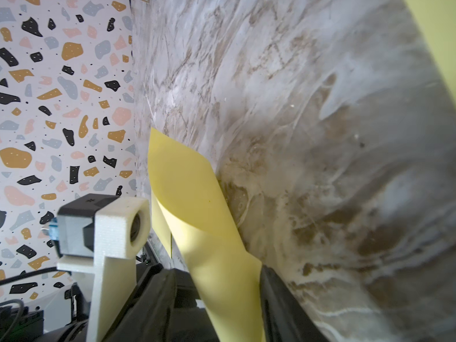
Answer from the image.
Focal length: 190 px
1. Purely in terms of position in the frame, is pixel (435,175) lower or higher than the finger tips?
higher
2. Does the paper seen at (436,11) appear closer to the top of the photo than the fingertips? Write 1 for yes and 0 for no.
1
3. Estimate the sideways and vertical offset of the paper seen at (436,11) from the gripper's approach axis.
right: 7.5 centimeters, up: 10.3 centimeters
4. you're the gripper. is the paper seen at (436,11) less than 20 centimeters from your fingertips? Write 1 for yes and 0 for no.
1
